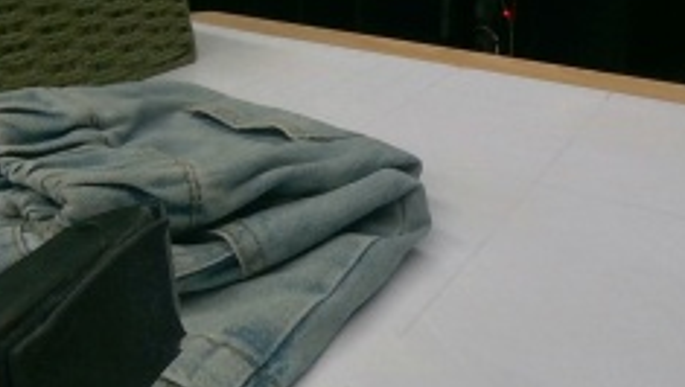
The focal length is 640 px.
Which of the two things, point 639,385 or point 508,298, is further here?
point 508,298

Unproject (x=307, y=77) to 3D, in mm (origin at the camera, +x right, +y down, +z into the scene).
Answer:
(-24, -87, 485)

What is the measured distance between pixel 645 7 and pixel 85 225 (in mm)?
1625

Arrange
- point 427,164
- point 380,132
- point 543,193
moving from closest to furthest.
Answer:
point 543,193 < point 427,164 < point 380,132

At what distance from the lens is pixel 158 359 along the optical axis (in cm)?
8.4

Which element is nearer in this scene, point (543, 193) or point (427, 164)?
point (543, 193)

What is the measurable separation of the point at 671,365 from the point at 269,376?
0.446ft

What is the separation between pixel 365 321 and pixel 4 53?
1.034ft

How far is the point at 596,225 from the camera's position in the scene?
0.925 feet

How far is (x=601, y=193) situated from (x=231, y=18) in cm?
46.0

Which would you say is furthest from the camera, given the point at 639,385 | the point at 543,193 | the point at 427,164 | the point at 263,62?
the point at 263,62

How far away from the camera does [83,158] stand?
9.84 inches

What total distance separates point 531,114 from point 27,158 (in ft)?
0.920

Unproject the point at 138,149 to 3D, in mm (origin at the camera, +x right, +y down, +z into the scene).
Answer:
(-81, -18, 271)

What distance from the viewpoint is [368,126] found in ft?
1.309

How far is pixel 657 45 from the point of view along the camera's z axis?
1.479m

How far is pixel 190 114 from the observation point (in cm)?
30.8

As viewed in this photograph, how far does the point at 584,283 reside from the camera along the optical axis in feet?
0.809

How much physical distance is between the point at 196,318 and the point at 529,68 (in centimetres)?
38.9

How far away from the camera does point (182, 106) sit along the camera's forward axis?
0.312m

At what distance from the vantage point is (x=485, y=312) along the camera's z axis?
0.237 metres

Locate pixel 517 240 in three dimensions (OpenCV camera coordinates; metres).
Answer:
(0.079, 0.021, 0.278)

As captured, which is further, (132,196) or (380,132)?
(380,132)
